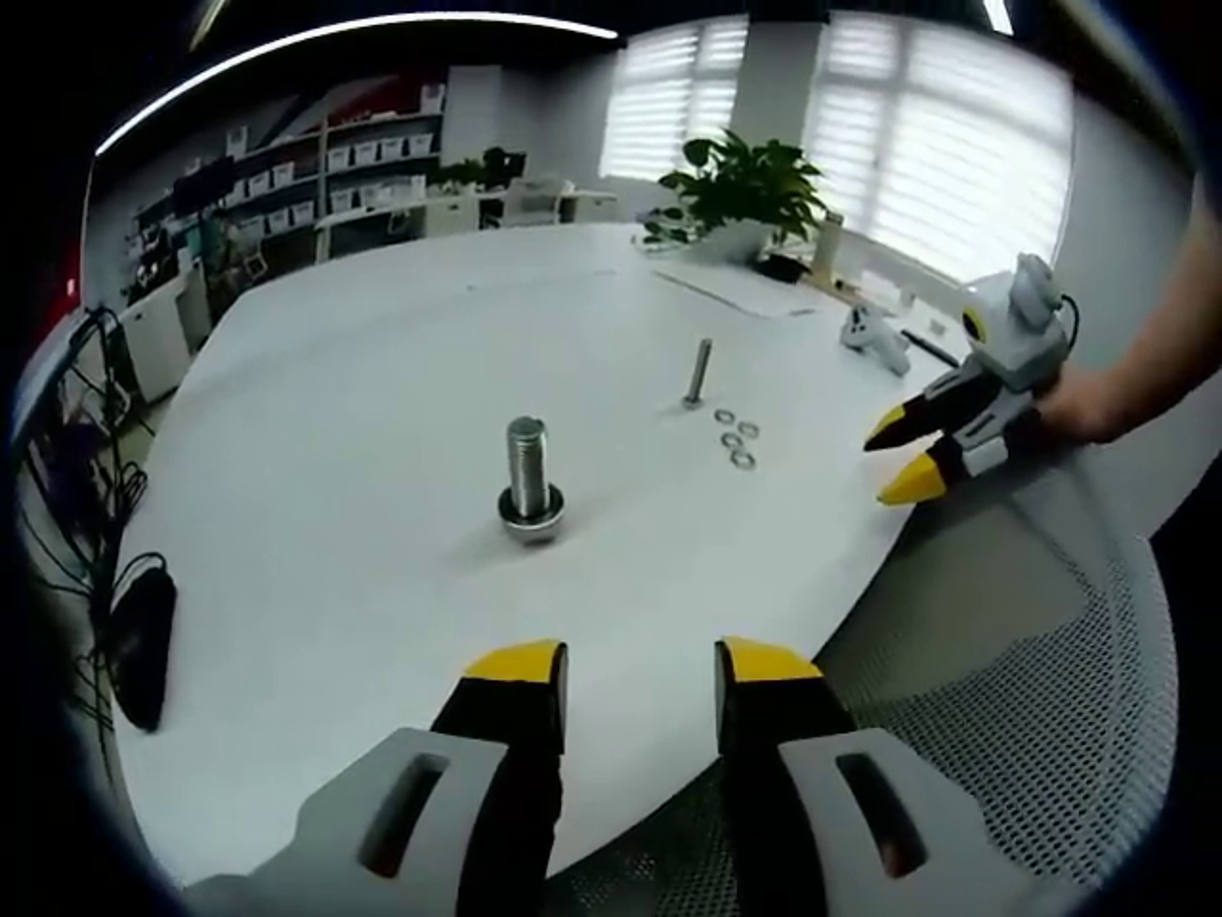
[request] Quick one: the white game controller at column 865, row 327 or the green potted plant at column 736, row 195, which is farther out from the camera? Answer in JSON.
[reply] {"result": "green potted plant"}
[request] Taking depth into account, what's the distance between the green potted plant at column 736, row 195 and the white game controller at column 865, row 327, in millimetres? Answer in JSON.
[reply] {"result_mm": 527}
